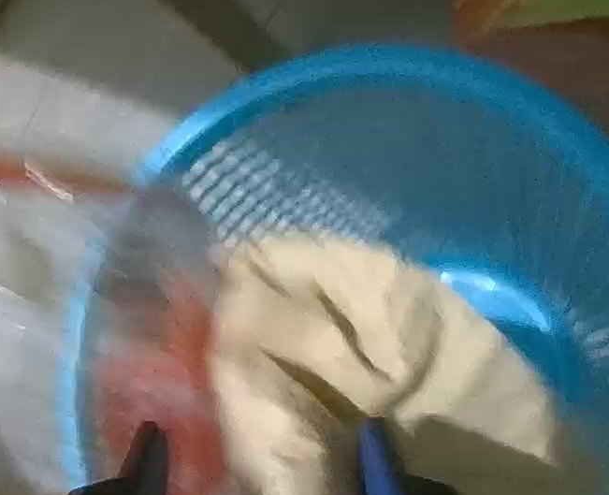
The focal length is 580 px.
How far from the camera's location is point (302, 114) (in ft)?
0.840

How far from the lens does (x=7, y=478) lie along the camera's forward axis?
20.47 inches

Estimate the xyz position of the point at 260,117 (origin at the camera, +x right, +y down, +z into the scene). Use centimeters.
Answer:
(-1.9, -5.9, 25.7)

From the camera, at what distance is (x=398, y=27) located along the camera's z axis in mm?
443

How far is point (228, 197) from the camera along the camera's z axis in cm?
28.0

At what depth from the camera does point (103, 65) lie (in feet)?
2.004

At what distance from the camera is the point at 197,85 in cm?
53.3

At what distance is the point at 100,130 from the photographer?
582mm

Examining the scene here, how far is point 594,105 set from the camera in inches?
13.35

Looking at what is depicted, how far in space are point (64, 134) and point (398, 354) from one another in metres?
0.580

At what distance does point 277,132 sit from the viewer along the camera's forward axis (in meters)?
0.266

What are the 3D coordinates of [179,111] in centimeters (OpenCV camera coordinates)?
(-11.8, -13.1, 53.4)

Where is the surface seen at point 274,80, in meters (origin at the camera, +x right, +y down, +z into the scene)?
(-0.012, -0.072, 0.242)
